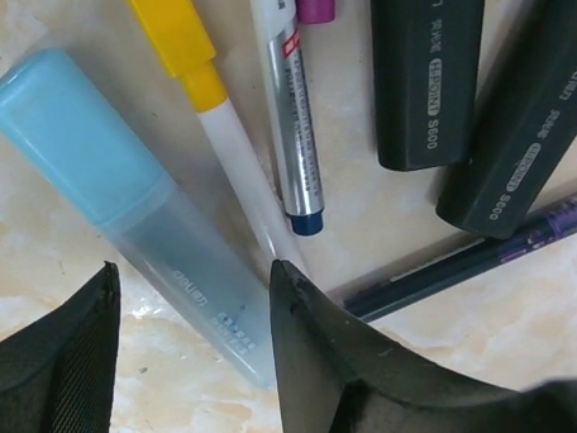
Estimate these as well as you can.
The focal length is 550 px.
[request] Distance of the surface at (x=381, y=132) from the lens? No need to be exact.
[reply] 6 inches.
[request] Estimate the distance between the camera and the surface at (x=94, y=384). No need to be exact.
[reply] 4 inches.
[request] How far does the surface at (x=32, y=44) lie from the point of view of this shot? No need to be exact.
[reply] 5 inches.
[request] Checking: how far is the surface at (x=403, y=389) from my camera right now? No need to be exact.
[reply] 3 inches.
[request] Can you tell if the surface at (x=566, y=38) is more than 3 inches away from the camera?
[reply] Yes.
